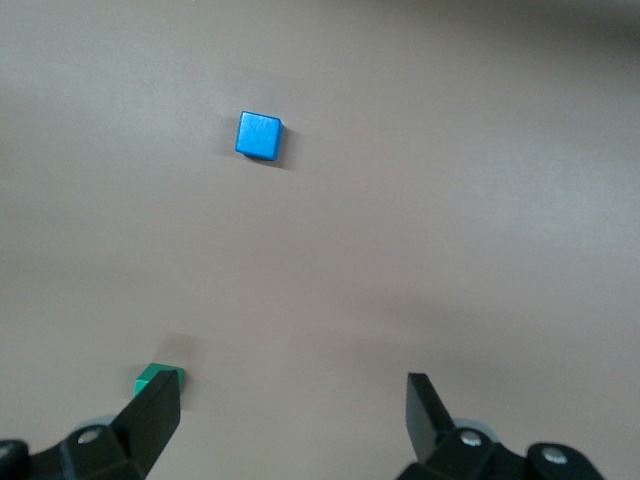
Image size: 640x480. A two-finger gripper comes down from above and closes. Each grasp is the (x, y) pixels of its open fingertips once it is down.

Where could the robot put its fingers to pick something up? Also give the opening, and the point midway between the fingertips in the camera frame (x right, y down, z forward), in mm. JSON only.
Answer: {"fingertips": [[234, 132], [287, 143]], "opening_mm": 73, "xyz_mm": [-82, -137, 514]}

